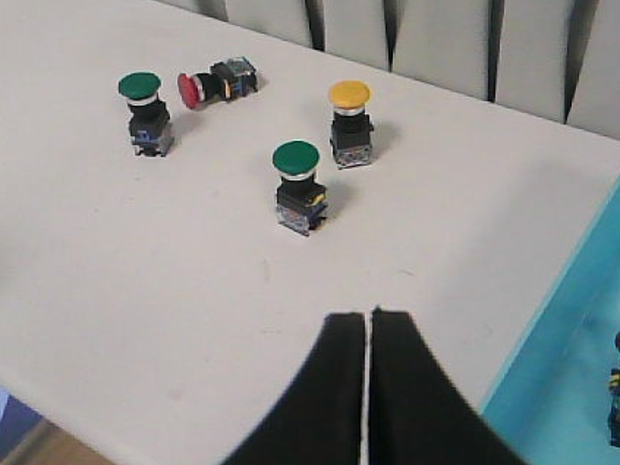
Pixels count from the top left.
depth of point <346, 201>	66.0 cm
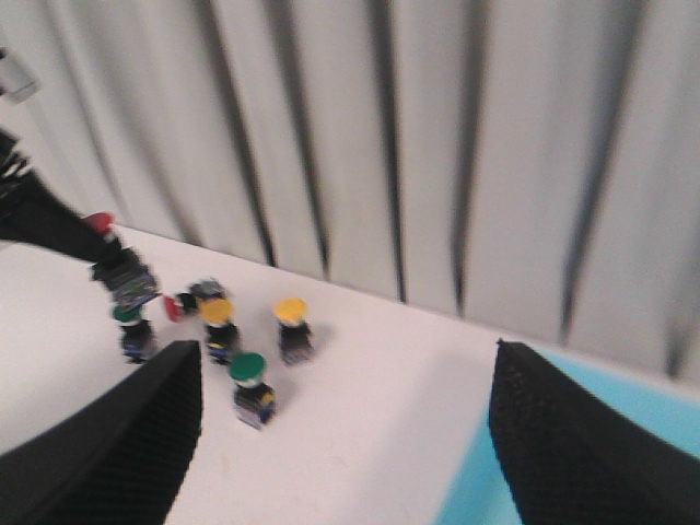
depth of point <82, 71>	76.0 cm
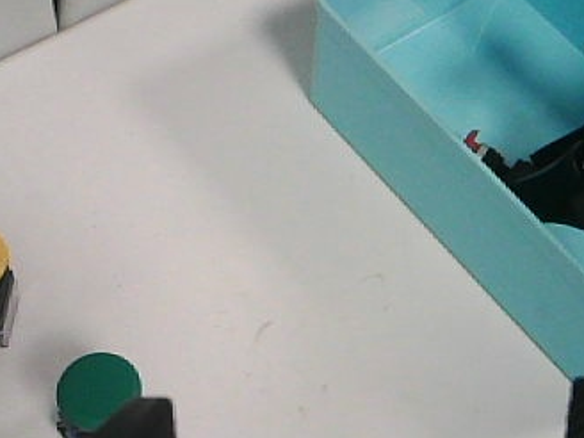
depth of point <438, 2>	65.4 cm
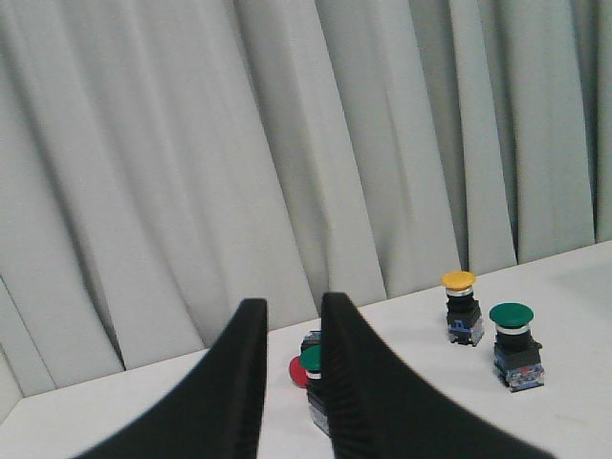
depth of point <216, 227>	63.1 cm
